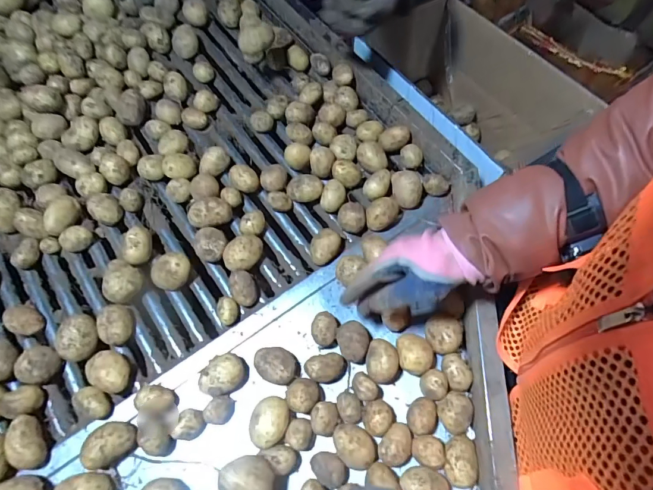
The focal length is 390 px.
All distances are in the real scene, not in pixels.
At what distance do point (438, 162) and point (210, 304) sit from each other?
39.2 centimetres

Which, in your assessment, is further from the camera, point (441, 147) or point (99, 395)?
point (441, 147)

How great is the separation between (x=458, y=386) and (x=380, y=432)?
10.4cm

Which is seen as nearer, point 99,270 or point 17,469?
point 17,469

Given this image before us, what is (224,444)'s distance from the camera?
18.59 inches

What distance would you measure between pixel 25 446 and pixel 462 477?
1.568 feet

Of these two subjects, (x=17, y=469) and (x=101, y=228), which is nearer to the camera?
(x=17, y=469)

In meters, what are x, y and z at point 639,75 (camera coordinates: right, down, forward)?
(0.665, -0.359, 0.835)

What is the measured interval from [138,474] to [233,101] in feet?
1.873

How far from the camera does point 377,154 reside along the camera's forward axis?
1.956 ft

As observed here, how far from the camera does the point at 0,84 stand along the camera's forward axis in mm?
655

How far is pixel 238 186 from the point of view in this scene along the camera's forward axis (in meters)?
0.586

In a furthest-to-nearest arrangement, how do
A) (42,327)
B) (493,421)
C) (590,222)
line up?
(42,327) → (493,421) → (590,222)

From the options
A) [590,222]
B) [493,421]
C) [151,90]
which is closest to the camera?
[590,222]

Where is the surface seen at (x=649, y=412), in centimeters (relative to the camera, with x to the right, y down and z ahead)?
(15.9, 8.2, 19.3)

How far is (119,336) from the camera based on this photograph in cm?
49.3

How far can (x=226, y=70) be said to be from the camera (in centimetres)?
72.3

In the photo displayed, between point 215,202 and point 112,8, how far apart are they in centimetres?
48.3

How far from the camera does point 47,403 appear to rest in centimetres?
48.3

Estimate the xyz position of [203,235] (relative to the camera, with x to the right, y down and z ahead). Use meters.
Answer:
(-0.169, -0.013, 0.538)

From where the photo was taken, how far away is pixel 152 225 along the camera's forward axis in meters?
0.592

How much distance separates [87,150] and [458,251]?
22.97 inches

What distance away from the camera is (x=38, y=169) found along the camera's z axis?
1.895 feet
